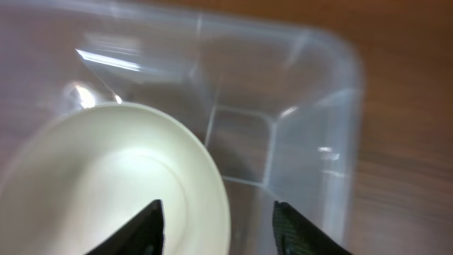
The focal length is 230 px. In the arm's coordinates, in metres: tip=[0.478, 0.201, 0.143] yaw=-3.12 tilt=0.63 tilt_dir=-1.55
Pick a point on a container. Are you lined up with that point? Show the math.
Container: pixel (253, 80)
Going straight down, the gripper lands at: (224, 194)
Offset right in the picture ~ 0.032 m
Offset up in the picture ~ 0.117 m
Picture right, in the arm's axes = (cos(yaw), sin(yaw)) = (cos(-3.12), sin(-3.12)) = (-1.000, -0.022)
Picture up, in the arm's axes = (-sin(yaw), cos(yaw)) = (0.022, -1.000)
Move = offset right * picture right + offset up * picture up = 0.032 * (-1.000, -0.022) + 0.117 * (0.022, -1.000) = (-0.029, -0.118) m
New position = tip + move = (0.478, 0.201) + (-0.029, -0.118) = (0.449, 0.083) m
Length of the move = sqrt((-0.029)**2 + (-0.118)**2) = 0.122 m
Lined up (within 0.02 m)? 0.122 >= 0.02, so no
